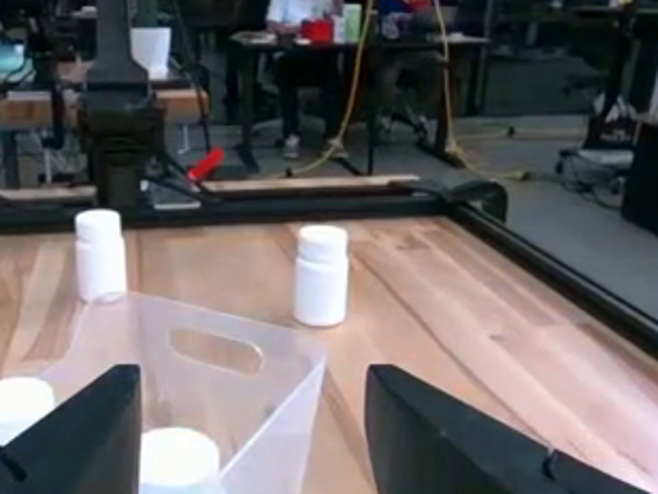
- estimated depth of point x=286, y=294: 58.8 centimeters
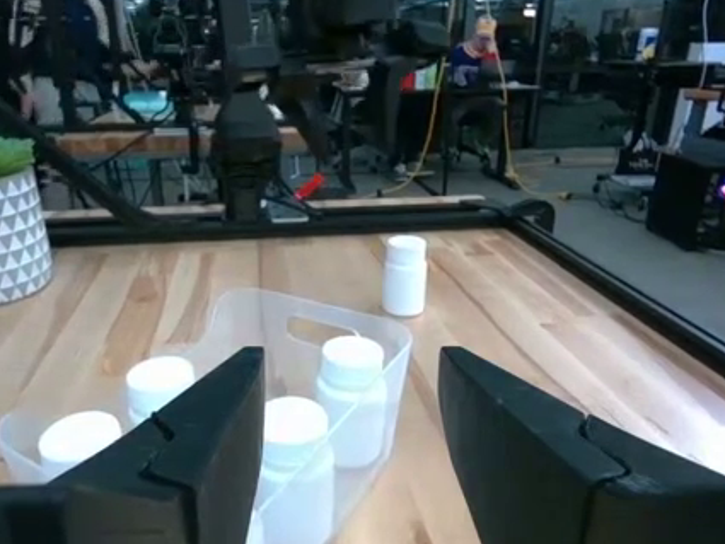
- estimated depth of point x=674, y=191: 324.8 centimeters
